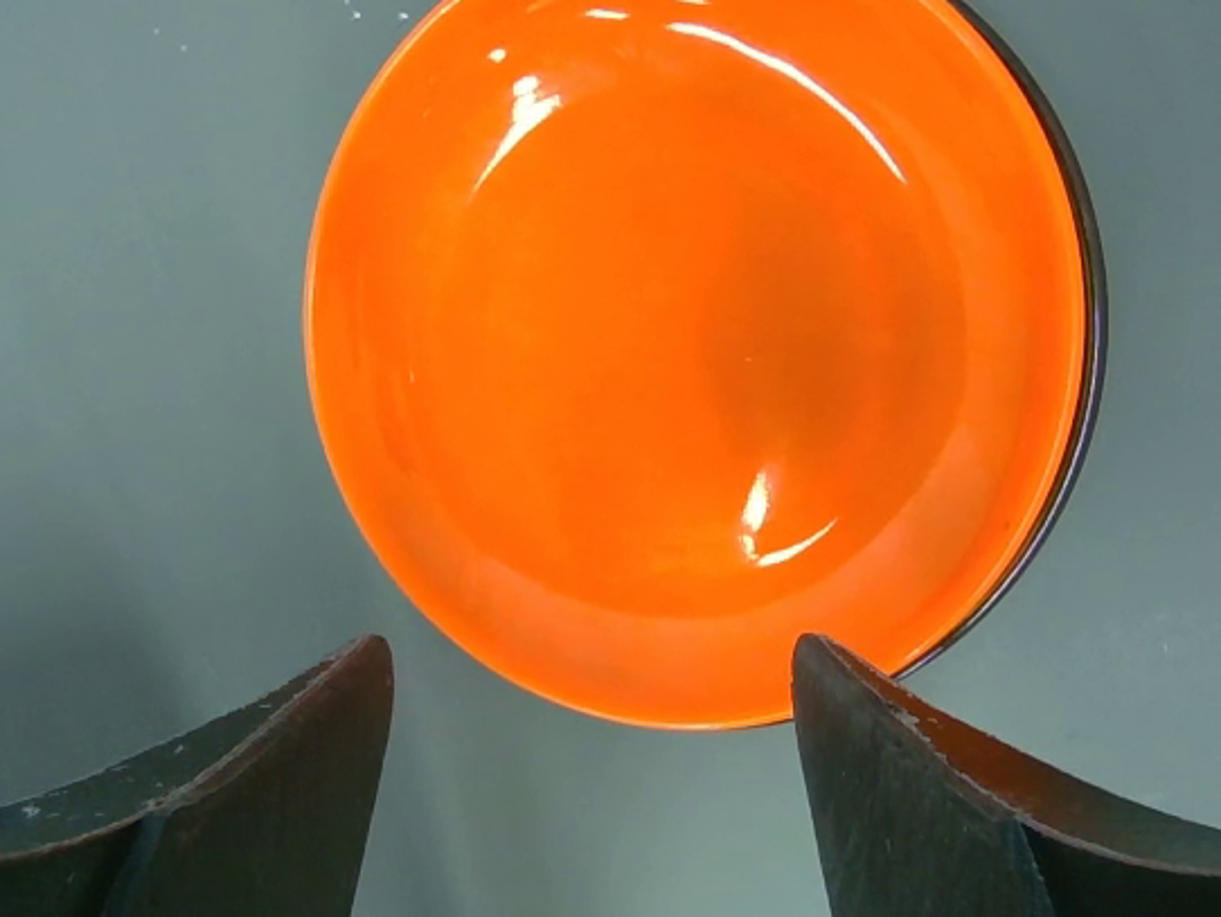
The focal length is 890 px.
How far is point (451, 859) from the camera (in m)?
0.251
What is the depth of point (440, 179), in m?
0.184
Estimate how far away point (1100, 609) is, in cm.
18.0
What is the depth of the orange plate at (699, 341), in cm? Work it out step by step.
Actual size ≈ 15.2 cm
Edges: (309, 357), (1089, 357)
Size in the image = 1089 - 309 = 780 px
Depth = focal length * actual size / size in the image = 890 * 15.2 / 780 = 17.3 cm
